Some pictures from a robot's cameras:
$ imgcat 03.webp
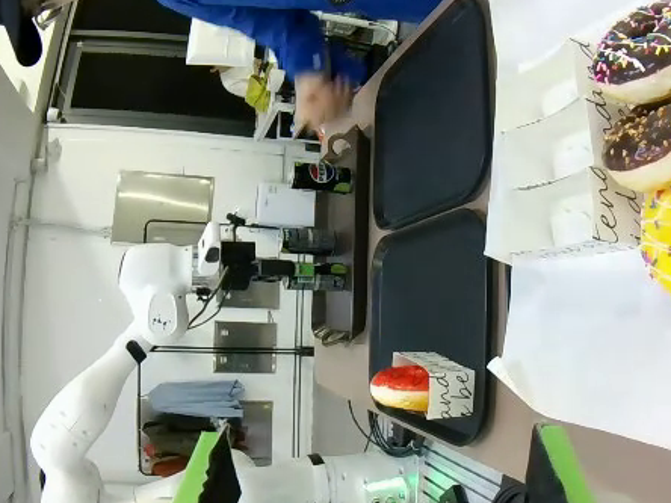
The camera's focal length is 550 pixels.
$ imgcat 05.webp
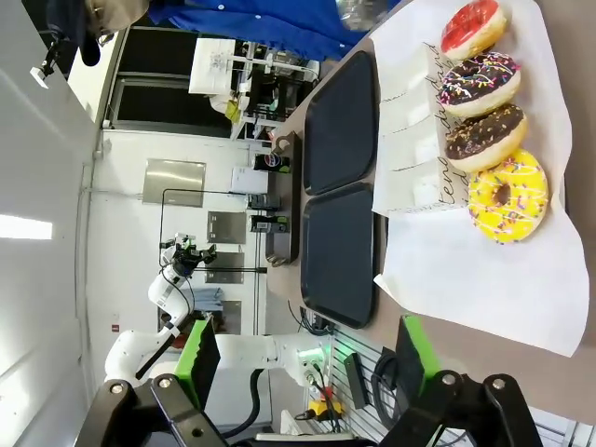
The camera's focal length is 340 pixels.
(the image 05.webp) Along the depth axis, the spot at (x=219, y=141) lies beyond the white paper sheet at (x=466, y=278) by 401.5 cm.
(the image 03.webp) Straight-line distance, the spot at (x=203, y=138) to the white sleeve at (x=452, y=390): 420.5 cm.
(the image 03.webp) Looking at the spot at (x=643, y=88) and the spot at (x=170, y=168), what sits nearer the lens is the spot at (x=643, y=88).
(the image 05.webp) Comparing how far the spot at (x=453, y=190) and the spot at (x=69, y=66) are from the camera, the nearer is the spot at (x=453, y=190).
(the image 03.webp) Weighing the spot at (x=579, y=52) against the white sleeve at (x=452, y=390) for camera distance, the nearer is the spot at (x=579, y=52).
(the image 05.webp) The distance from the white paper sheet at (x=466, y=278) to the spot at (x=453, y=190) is 9.8 cm.
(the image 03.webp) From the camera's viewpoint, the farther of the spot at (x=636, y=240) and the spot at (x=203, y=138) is the spot at (x=203, y=138).
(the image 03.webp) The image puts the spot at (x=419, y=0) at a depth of 77.9 cm.
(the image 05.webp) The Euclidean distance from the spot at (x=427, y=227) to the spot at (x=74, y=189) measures 408.7 cm.
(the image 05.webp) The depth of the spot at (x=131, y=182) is 402.1 cm.
